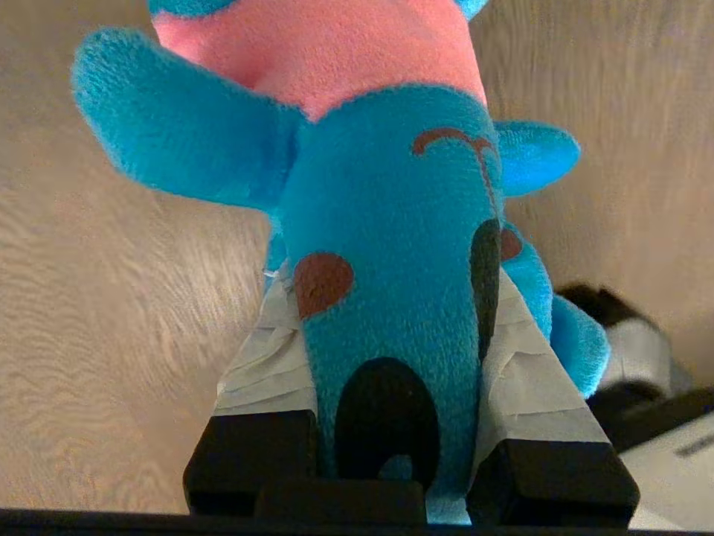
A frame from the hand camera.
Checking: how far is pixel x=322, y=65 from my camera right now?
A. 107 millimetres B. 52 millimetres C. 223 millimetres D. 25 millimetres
A
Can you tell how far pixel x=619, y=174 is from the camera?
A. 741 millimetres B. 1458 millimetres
A
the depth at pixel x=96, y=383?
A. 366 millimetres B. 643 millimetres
B
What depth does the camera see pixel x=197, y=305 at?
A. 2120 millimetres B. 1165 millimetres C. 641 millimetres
C
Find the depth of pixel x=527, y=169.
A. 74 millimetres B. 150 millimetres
B
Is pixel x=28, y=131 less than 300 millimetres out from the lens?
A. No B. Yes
A
